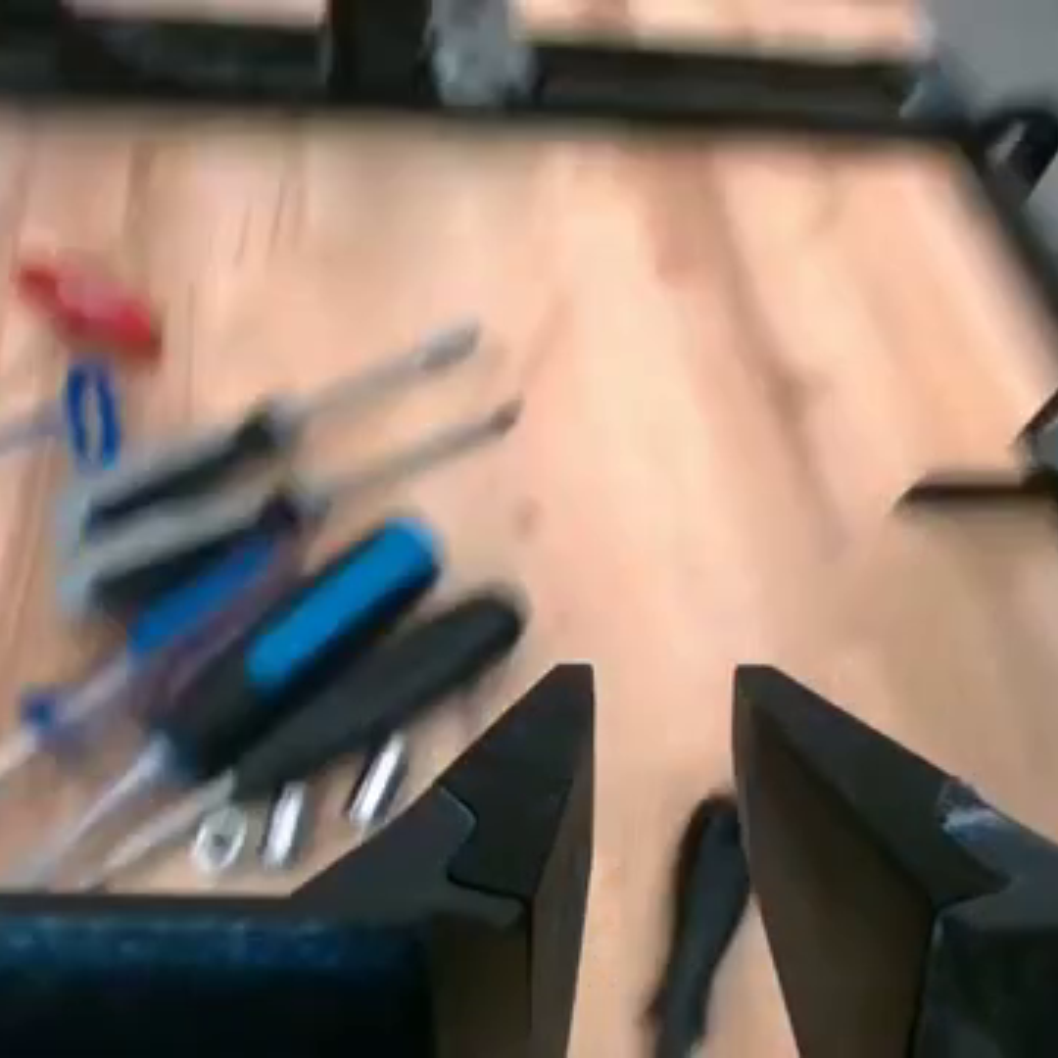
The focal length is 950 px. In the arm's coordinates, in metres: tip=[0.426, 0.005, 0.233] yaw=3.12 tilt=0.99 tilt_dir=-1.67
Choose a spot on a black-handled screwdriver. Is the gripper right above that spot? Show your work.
Black-handled screwdriver: pixel (697, 880)
Where the gripper would land: (522, 1029)
Gap right in the image ≈ 0.056 m
Gap up in the image ≈ 0.043 m
Image right, in the arm's axes = (cos(yaw), sin(yaw)) = (cos(3.12), sin(3.12)) = (-1.000, 0.022)
Image up, in the arm's axes = (-sin(yaw), cos(yaw)) = (-0.022, -1.000)
Move = gap right × image right + gap up × image up = 0.056 × (-1.000, 0.022) + 0.043 × (-0.022, -1.000) = (-0.057, -0.042) m
Goal = tip + move = (0.426, 0.005) + (-0.057, -0.042) = (0.369, -0.037) m
Length of the move = √((-0.057)² + (-0.042)²) = 0.071 m
Lined up (within 0.02 m)? 0.071 ≥ 0.02, so no
